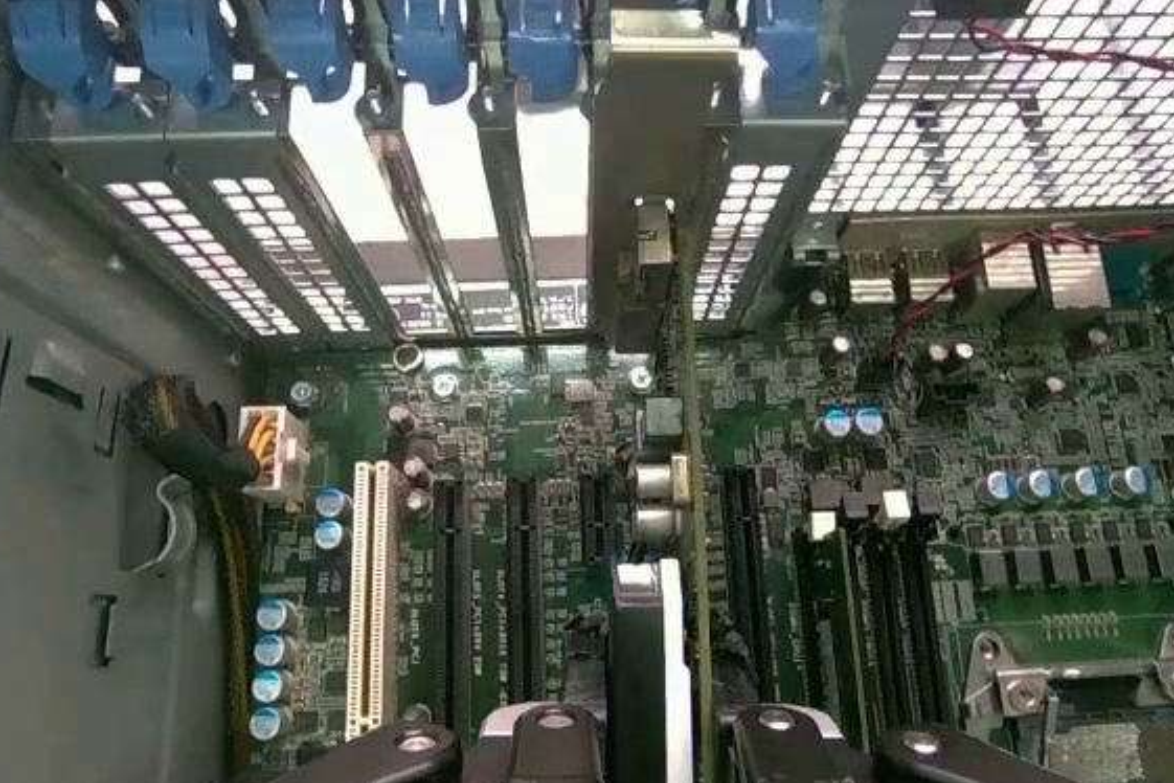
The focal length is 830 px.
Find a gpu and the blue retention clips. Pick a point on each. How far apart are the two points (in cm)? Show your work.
Gpu: pixel (653, 733), depth ≈ 11.3 cm
Blue retention clips: pixel (427, 19), depth ≈ 13.4 cm
Gap in the image plane ≈ 11.4 cm
Depth gap = 13.4 − 11.3 = 2.1 cm
Straight-line distance = √(gap in the image plane² + depth gap²) = √(11.4² + 2.1²) = 11.6 cm
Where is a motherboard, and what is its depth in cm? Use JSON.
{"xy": [990, 438], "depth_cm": 24.6}
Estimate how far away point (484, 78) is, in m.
0.15
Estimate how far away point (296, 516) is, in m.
0.23
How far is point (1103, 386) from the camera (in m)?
0.25
